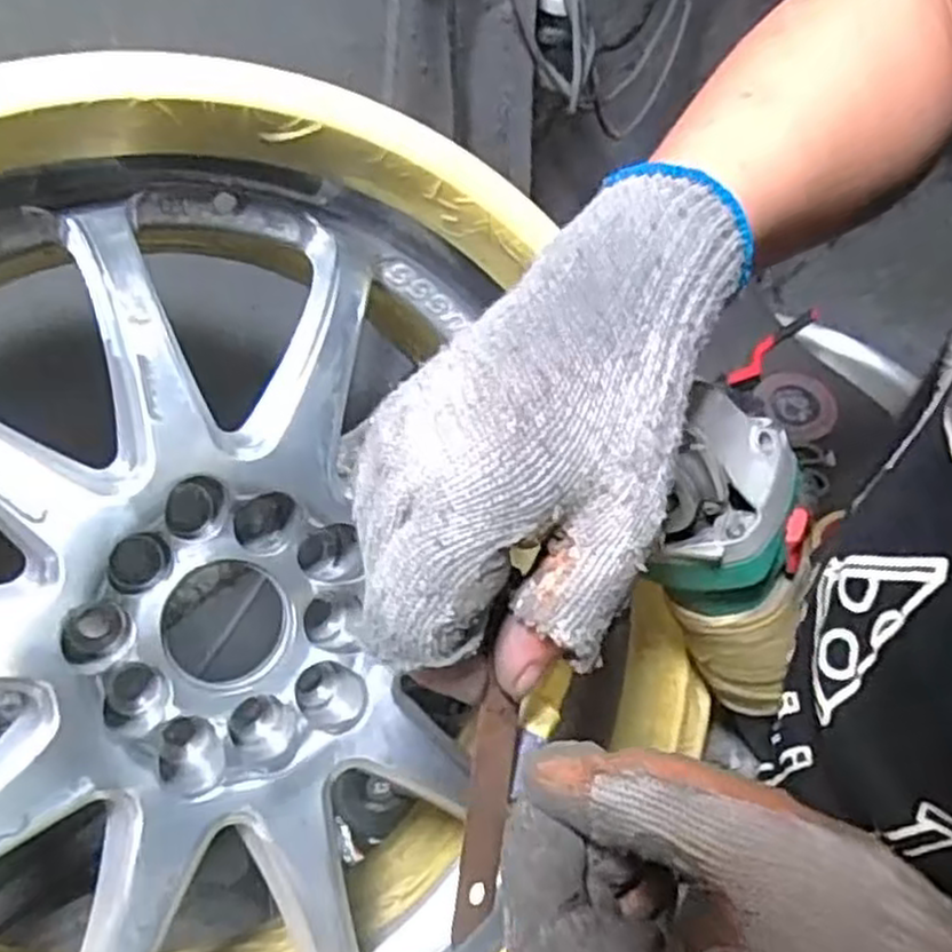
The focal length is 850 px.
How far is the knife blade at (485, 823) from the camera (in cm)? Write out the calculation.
Edges: (489, 666), (466, 939)
True size: about 8.1 cm
Apparent size = sqrt((489 - 466)^2 + (939 - 666)^2) = 274 px
Depth = focal length * true size / apparent size = 850 * 8.1 / 274 = 25.1 cm
